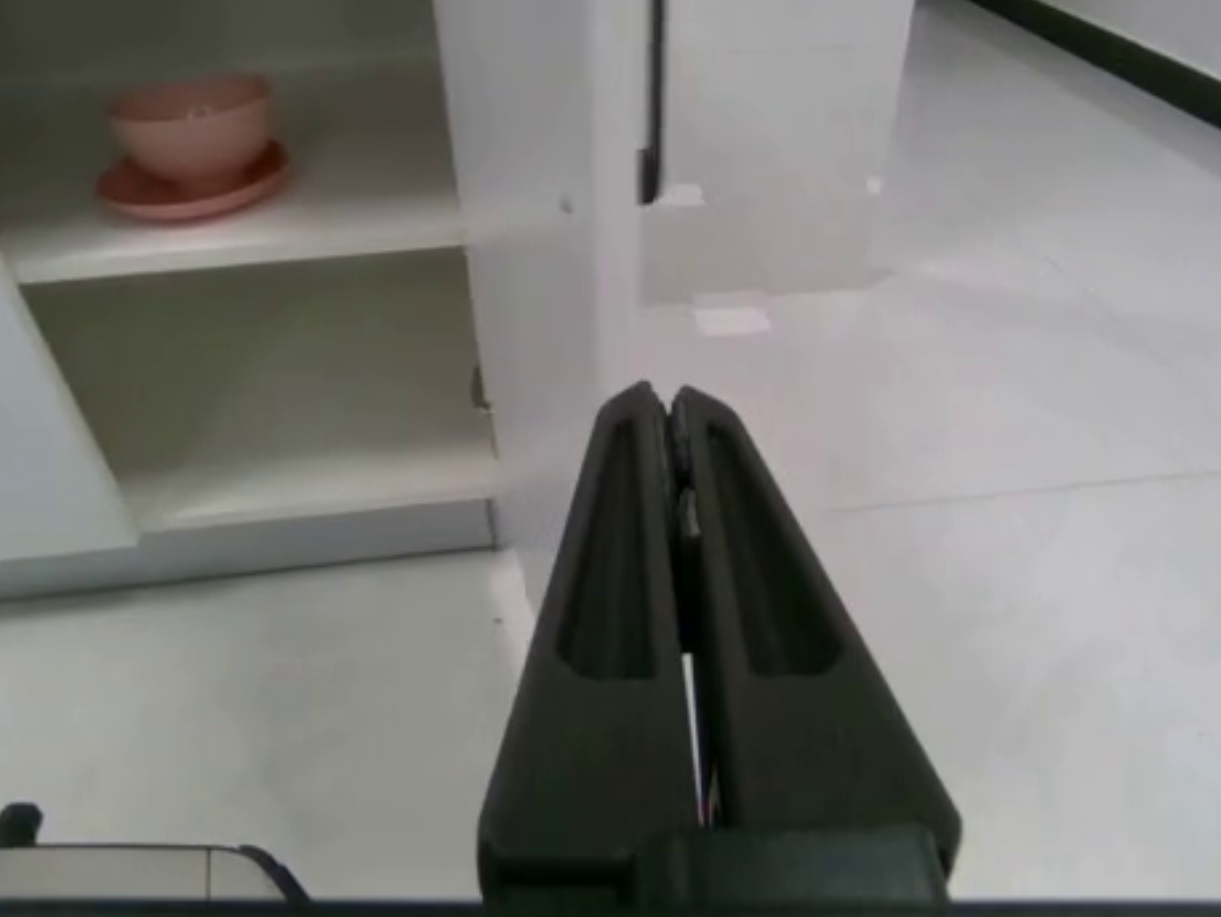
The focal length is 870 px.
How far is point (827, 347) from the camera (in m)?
1.304
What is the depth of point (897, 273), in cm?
146.1
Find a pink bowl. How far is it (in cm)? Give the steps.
Pixel: (193, 126)
Opposite edges: (113, 131), (267, 131)
Size in pixels = 267 - 113 = 154 px
Actual size ≈ 12.6 cm
Distance = focal length * actual size / size in pixels = 870 * 12.6 / 154 = 71.2 cm
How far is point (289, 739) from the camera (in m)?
0.825
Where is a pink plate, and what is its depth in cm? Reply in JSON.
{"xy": [134, 193], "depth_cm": 76.2}
